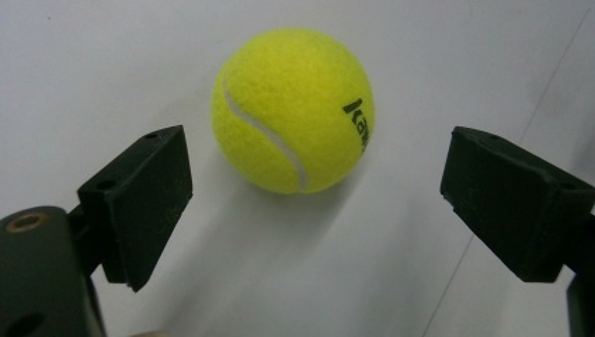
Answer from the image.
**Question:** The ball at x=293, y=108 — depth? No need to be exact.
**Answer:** I'd say 0.10 m.

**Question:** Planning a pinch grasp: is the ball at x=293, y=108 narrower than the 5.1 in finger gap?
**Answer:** yes

